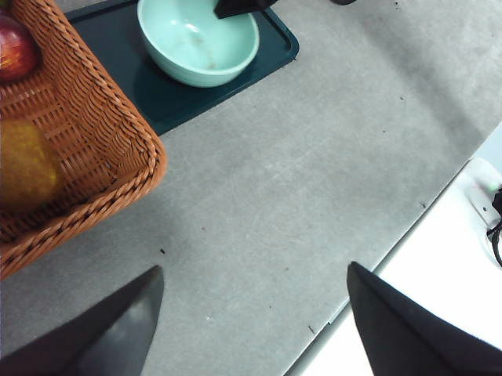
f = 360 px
- If I draw an arrow from the dull yellow-brown fruit at pixel 30,168 to the gripper, does it point left or right?
= right
- If we cropped this photo down to only its right half, would the part of the wicker basket at pixel 112,154 still be in it?
= no
